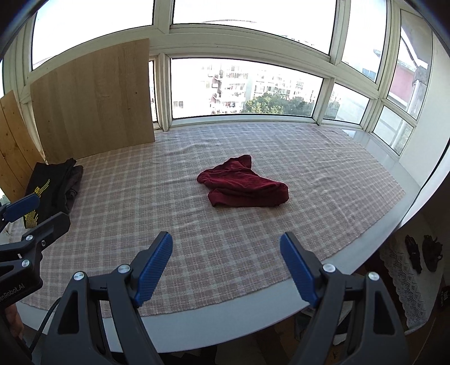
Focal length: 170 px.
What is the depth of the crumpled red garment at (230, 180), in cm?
46.7
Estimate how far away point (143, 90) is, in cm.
49.3
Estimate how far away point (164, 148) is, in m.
0.596
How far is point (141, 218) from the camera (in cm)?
38.5
